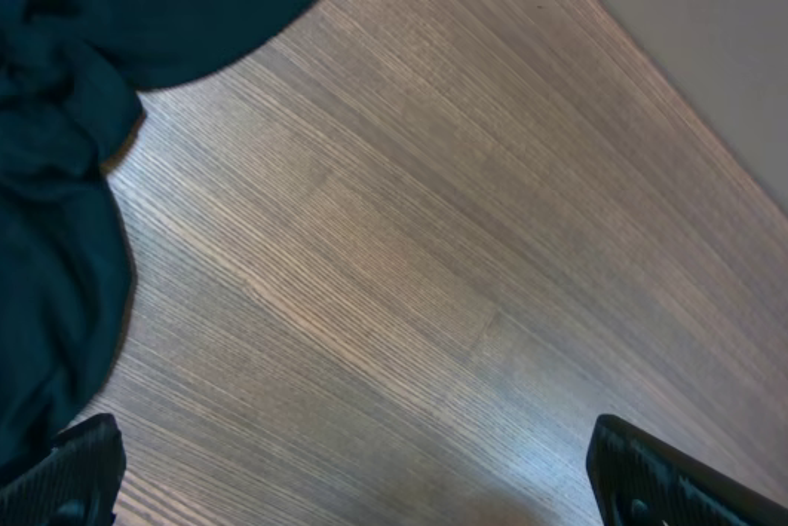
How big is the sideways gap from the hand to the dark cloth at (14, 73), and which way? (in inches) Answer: left 7.0 inches
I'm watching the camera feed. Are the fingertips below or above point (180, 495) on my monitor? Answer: above
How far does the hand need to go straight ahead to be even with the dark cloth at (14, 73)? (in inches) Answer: 7.6 inches
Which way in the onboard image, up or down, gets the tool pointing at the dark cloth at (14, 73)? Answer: up
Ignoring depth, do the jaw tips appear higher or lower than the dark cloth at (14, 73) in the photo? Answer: lower
